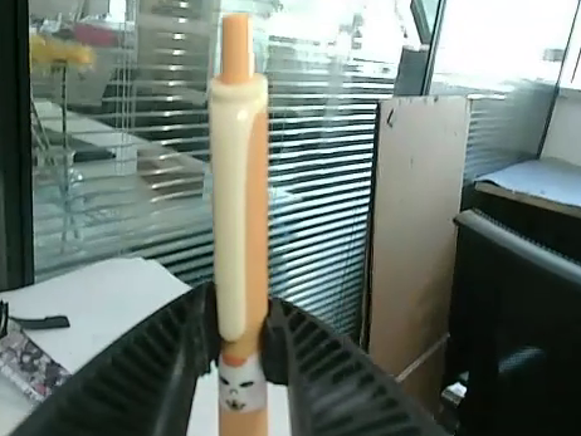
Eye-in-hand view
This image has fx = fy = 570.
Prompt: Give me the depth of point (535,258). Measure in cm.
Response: approx. 51.8 cm

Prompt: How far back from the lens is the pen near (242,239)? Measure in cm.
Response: approx. 11.9 cm

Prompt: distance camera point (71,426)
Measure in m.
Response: approx. 0.085 m

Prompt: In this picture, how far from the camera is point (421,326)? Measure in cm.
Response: approx. 133.1 cm

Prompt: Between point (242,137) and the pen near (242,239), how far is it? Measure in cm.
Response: approx. 2.2 cm

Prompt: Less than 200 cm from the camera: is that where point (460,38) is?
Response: yes

